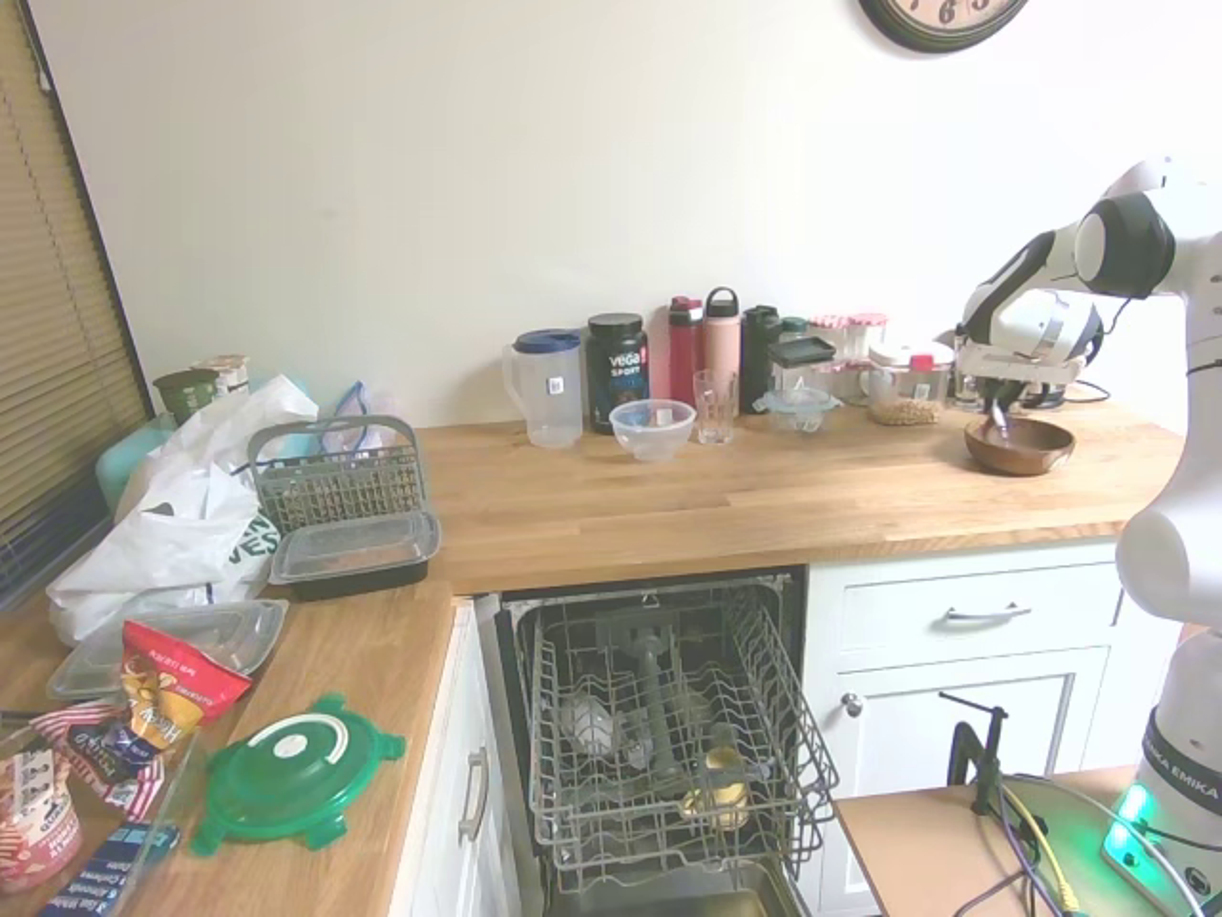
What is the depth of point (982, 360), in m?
1.29
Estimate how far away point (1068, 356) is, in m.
1.11
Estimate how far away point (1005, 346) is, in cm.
113.9
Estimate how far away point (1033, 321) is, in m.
1.10
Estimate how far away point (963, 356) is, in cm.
129.5
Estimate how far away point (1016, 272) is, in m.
1.01
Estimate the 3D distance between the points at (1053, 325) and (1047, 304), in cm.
3.4
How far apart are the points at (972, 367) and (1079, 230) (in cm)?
41.7
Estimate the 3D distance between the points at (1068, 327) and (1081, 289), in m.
0.16
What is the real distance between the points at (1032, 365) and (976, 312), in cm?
24.4
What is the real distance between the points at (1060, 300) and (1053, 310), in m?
0.02
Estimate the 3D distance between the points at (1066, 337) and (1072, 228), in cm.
21.0
